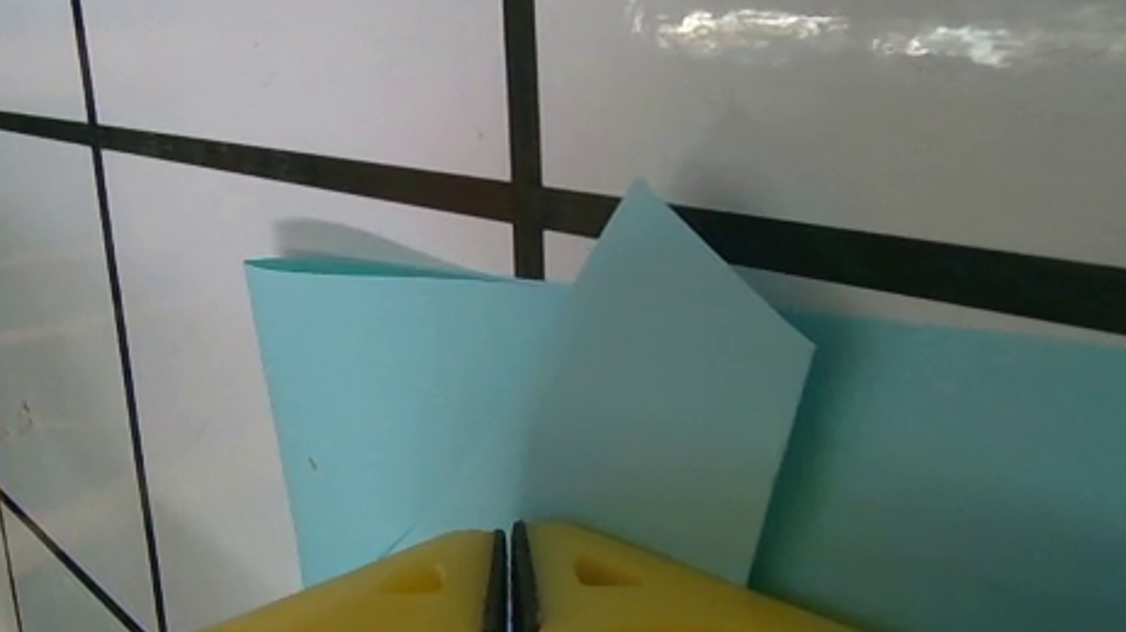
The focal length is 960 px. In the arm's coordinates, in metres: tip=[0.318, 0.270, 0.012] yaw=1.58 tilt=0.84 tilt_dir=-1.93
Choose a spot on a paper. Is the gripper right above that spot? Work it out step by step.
Paper: at (397, 382)
Where the gripper would land: (545, 559)
Gap right in the picture ≈ -0.020 m
Gap up in the picture ≈ 0.014 m
Picture right, in the arm's axes = (cos(yaw), sin(yaw)) = (cos(1.58), sin(1.58)) = (-0.009, 1.000)
Picture up, in the arm's axes = (-sin(yaw), cos(yaw)) = (-1.000, -0.009)
Move = gap right × picture right + gap up × picture up = -0.020 × (-0.009, 1.000) + 0.014 × (-1.000, -0.009) = (-0.014, -0.020) m
Target = tip + move = (0.318, 0.270) + (-0.014, -0.020) = (0.304, 0.250) m
Length of the move = √((-0.014)² + (-0.020)²) = 0.024 m
Lined up (within 0.02 m)? 0.024 ≥ 0.02, so no
